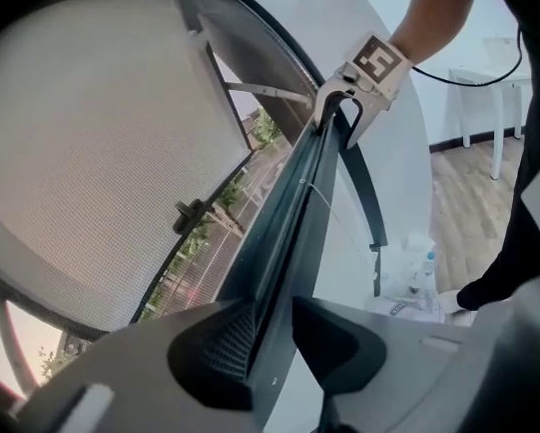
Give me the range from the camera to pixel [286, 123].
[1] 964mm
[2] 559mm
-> [2]
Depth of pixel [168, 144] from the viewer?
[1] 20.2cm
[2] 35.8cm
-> [2]
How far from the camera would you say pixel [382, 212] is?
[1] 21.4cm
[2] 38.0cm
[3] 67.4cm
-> [3]
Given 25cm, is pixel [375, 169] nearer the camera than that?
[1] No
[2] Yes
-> [1]
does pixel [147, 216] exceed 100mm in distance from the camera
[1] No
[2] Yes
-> [2]
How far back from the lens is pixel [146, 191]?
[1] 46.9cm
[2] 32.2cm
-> [2]
